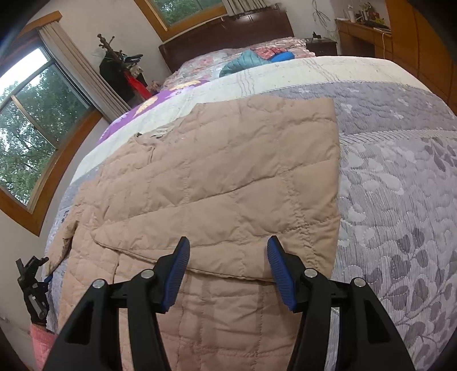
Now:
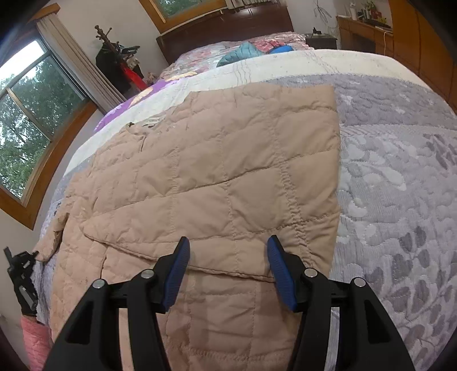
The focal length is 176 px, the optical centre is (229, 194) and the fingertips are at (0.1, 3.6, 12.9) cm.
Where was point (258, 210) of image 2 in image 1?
[264, 216]
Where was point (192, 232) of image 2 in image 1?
[202, 238]
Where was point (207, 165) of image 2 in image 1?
[216, 175]
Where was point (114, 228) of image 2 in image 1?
[128, 235]
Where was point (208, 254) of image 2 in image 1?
[217, 259]
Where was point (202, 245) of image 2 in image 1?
[211, 251]
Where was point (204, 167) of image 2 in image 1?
[214, 177]
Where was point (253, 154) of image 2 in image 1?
[259, 164]
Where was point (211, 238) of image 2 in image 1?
[219, 244]
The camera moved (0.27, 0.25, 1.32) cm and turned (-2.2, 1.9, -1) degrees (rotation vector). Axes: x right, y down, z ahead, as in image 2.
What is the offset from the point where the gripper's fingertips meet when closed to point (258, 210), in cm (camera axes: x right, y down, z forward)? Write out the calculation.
Match in image 1: (264, 216)
Lens distortion: small
Without the rotation = (264, 216) rotated by (2.2, -1.9, 1) degrees = (258, 210)
Parallax in x = 258 − 258 = 0 px, too small to triangulate
Depth by eye ≈ 14.0 cm
Right of the camera = (x − centre x) × depth ÷ focal length = (258 − 229) × 14.0 ÷ 176 = 2.3 cm
Down from the camera = (y − centre y) × depth ÷ focal length = (210 − 194) × 14.0 ÷ 176 = 1.3 cm
From the fingertips = (right, down, depth) − fingertips = (2.3, 1.3, 14.0) − (0.1, 3.6, 12.9) = (2.2, -2.3, 1.1) cm
Between the fingers? no
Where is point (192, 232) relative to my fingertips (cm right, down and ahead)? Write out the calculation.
Match in image 1: (202, 238)
Lens distortion: small
Without the rotation = (202, 238) rotated by (2.2, -1.9, 1) degrees = (196, 231)
Parallax in x = 196 − 192 = 4 px, too small to triangulate
Depth by eye ≈ 15.8 cm
Right of the camera = (x − centre x) × depth ÷ focal length = (192 − 229) × 15.8 ÷ 176 = -3.3 cm
Down from the camera = (y − centre y) × depth ÷ focal length = (232 − 194) × 15.8 ÷ 176 = 3.4 cm
From the fingertips = (right, down, depth) − fingertips = (-3.3, 3.4, 15.8) − (0.1, 3.6, 12.9) = (-3.4, -0.2, 2.9) cm
Between the fingers? no
